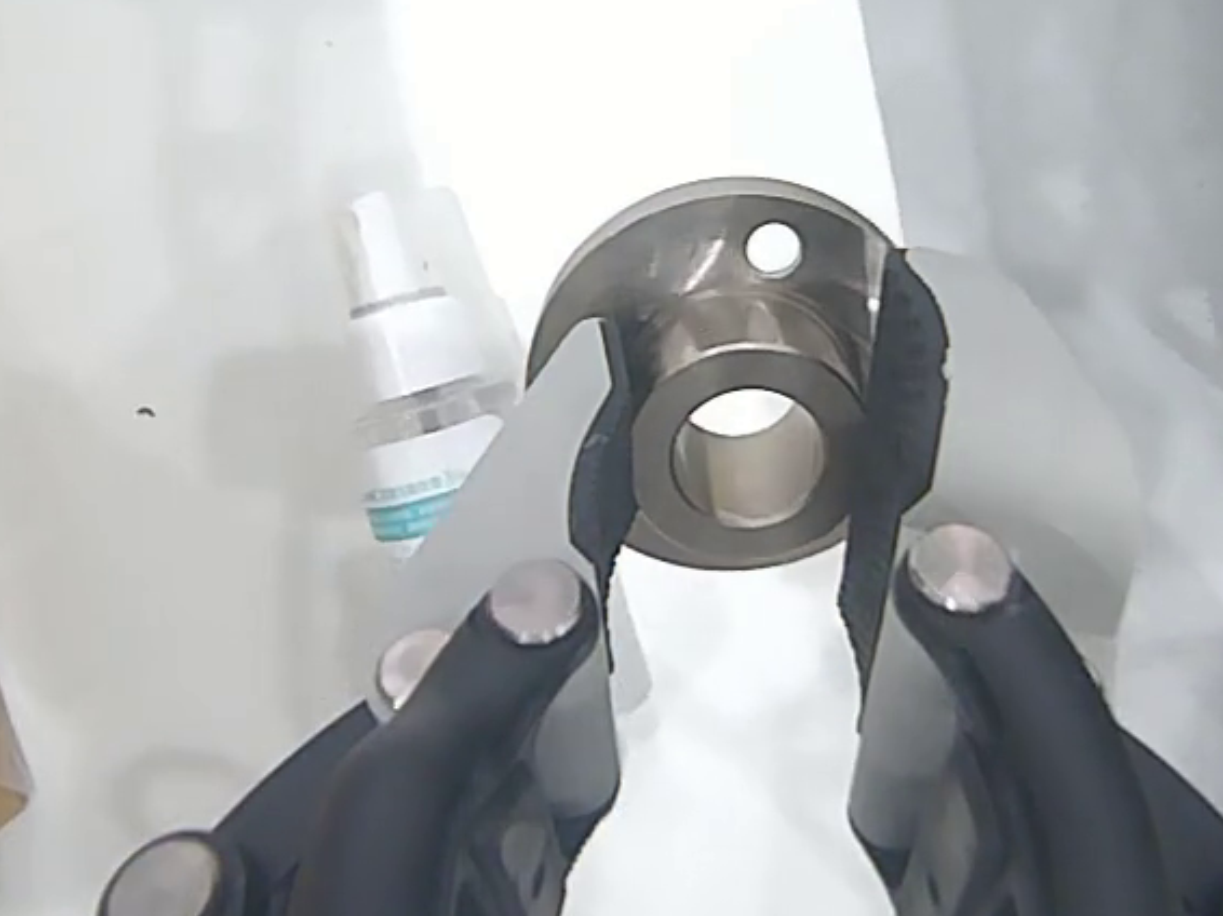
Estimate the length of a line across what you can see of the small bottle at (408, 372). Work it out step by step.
Actual size ≈ 2.7 cm
Opposite edges: (359, 377), (488, 365)
Size in pixels = √((488 - 359)² + (377 - 365)²) = 130 px
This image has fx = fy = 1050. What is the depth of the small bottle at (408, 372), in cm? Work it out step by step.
Distance = focal length · actual size / size in pixels = 1050 · 2.7 / 130 = 21.8 cm
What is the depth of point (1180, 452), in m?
0.860
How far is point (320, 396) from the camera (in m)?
0.253
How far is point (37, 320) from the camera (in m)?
0.252
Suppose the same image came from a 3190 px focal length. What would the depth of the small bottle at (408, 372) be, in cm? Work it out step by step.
Distance = focal length · actual size / size in pixels = 3190 · 2.7 / 130 = 66.3 cm
